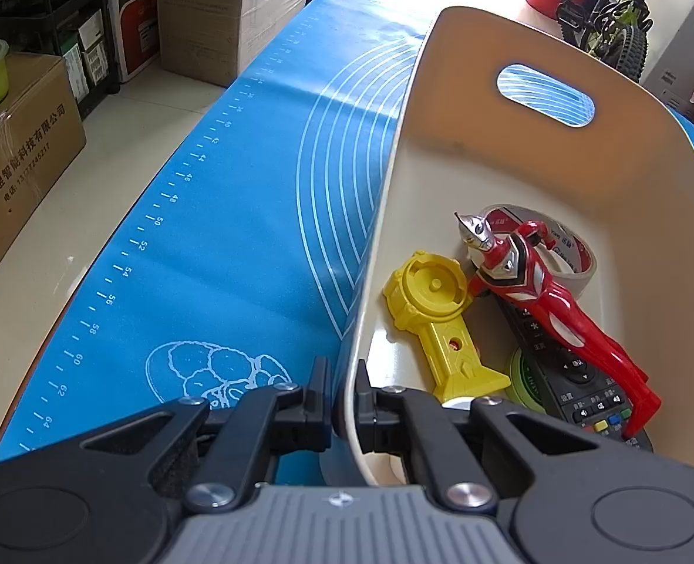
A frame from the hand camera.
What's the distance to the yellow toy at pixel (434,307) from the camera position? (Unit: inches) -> 8.8 in
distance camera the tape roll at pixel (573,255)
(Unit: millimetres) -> 244 mm
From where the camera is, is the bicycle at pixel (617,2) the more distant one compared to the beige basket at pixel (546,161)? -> yes
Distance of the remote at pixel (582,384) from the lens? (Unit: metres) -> 0.196 m
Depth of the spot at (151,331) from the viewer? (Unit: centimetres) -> 21.4 cm
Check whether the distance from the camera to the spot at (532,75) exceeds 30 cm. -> yes
